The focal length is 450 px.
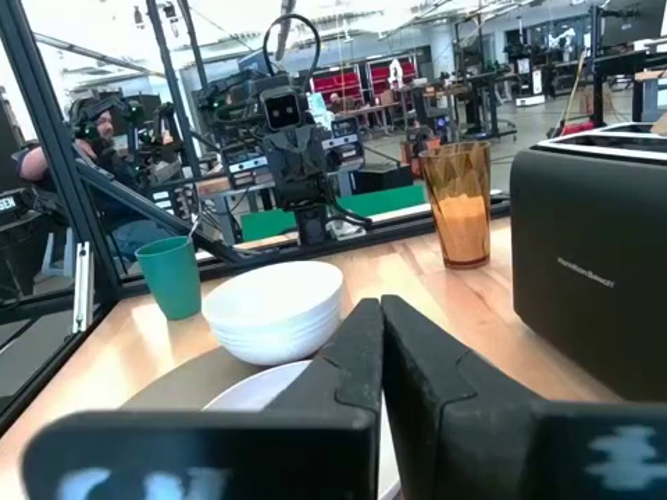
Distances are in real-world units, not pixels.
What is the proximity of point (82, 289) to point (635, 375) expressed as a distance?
714 millimetres

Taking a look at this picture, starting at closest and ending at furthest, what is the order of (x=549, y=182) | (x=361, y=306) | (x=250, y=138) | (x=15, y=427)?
(x=361, y=306) < (x=549, y=182) < (x=15, y=427) < (x=250, y=138)

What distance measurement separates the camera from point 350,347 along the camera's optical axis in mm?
78

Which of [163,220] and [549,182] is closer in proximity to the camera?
[549,182]

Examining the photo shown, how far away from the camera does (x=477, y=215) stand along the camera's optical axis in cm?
59.9

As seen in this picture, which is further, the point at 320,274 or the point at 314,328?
the point at 320,274

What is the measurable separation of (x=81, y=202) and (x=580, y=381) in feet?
2.40

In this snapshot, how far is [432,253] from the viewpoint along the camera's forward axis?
27.44 inches

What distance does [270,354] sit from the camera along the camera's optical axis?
43.7 centimetres

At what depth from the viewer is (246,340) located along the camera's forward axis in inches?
16.88

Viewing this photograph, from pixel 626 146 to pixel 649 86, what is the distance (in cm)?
365.9

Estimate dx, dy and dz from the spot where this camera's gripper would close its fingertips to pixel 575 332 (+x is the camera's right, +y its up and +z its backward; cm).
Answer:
(17.9, -4.6, -24.3)

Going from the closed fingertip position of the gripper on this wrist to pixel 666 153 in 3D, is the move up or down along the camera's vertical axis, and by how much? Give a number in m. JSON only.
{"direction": "up", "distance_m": 0.077}

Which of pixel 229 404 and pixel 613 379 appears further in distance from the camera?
pixel 229 404

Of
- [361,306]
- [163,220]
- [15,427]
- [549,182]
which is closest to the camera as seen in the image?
[361,306]

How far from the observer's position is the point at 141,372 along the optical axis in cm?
51.2

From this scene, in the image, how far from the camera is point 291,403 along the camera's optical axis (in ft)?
0.20

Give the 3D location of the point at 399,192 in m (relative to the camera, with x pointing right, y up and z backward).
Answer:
(0.292, 0.255, -2.016)

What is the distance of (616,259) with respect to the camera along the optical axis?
0.29 m

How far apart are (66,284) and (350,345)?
0.89 m

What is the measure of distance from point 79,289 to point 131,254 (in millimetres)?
125

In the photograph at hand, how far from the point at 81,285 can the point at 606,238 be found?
27.77 inches

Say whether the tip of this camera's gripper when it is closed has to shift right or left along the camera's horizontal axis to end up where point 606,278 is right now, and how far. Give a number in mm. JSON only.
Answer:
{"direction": "right", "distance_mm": 175}

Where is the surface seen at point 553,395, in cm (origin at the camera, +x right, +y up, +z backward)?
(17.0, -11.2, -35.0)

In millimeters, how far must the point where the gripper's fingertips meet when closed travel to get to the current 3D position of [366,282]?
531

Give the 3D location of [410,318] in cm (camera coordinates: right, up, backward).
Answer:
(1.6, -1.4, -9.2)

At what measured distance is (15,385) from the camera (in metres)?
0.54
